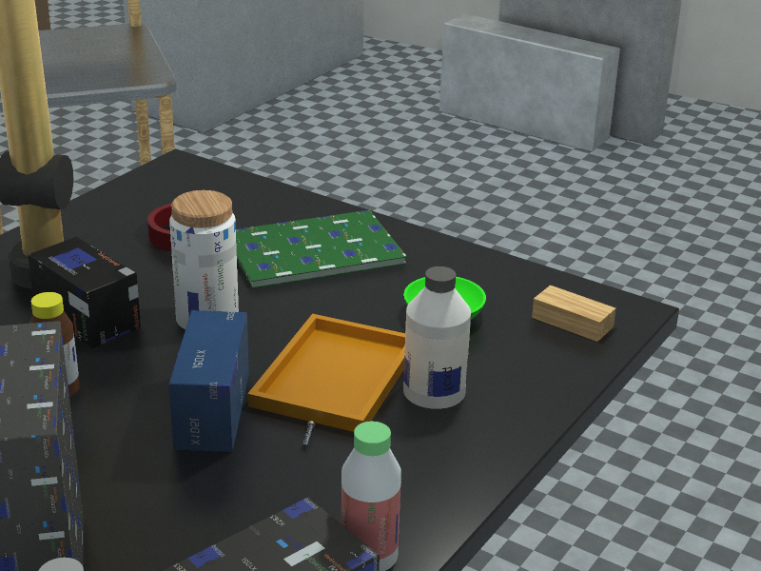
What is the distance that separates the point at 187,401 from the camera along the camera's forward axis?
3.959 feet

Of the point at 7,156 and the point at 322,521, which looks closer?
the point at 322,521

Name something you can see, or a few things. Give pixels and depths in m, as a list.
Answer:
- box (209,382): 1.201 m
- jar (204,254): 1.360 m

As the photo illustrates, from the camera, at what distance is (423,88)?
3991mm

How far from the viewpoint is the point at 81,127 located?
3.657 meters

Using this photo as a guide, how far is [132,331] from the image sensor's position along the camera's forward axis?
55.89 inches

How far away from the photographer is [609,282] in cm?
295.7

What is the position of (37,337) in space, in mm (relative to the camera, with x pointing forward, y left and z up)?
(1026, 274, -41)

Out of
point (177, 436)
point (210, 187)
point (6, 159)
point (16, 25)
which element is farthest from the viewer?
point (210, 187)

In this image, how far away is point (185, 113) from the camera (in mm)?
3650

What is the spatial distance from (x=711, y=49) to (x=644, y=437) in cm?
181.9

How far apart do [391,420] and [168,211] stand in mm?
503

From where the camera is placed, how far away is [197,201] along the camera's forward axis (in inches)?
53.94

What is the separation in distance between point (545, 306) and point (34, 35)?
629 millimetres

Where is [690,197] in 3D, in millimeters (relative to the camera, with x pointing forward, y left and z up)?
(3357, -808, 230)

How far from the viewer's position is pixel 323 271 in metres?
1.534

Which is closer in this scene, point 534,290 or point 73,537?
point 73,537

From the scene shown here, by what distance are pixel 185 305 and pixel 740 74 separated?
2869mm
